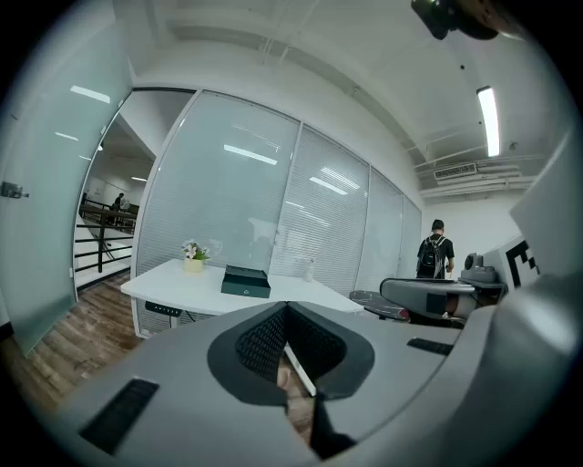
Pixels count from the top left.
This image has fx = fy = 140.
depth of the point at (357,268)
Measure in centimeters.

162.0 cm

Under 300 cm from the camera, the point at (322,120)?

Yep

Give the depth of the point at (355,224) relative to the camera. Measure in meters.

1.604 m

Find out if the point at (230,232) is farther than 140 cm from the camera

Nope

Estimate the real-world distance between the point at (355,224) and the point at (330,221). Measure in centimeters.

40.8 cm

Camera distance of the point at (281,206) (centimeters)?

122.1 cm

